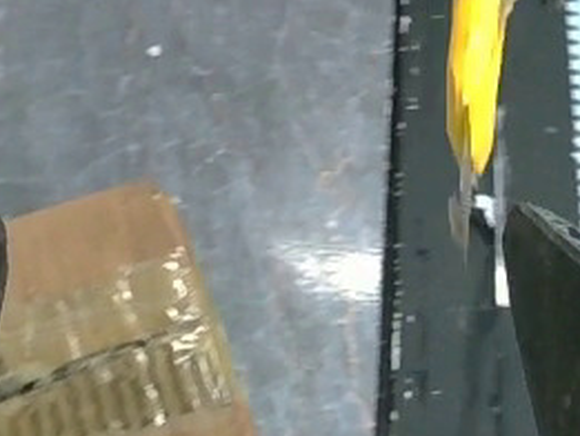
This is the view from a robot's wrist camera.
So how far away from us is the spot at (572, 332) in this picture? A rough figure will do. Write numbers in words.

Twelve centimetres

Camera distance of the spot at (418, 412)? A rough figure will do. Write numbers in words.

Fifty centimetres

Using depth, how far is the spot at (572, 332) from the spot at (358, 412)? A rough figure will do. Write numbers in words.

Thirty-eight centimetres

